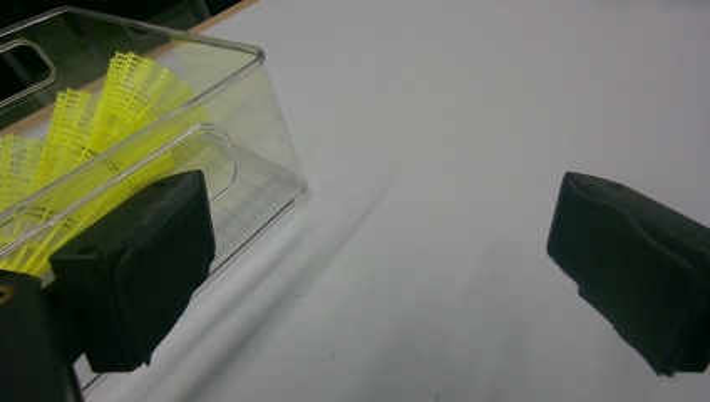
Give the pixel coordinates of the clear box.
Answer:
(241, 126)

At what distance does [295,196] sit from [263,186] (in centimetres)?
2.6

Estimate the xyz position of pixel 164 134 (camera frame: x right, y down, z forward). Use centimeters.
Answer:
(-6.6, -2.3, 12.6)

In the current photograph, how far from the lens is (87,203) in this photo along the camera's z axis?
0.113 meters

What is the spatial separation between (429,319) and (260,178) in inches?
3.81

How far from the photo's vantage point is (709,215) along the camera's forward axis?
15.0 cm

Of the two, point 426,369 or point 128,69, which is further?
point 128,69

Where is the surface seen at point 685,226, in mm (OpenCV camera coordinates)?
(57, 4, 63)

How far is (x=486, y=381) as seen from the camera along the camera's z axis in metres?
0.122

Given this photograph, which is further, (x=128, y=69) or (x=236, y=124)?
(x=128, y=69)

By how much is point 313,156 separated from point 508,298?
136mm

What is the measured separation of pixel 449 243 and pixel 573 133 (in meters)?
0.102

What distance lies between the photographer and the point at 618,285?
0.233 ft

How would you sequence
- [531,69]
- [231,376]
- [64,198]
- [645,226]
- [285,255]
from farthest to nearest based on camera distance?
[531,69]
[285,255]
[231,376]
[64,198]
[645,226]

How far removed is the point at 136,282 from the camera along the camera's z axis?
0.063 metres

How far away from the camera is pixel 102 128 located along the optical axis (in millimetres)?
195

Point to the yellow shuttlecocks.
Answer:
[91,133]

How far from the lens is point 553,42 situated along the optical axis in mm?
269

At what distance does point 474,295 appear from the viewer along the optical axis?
0.471 feet
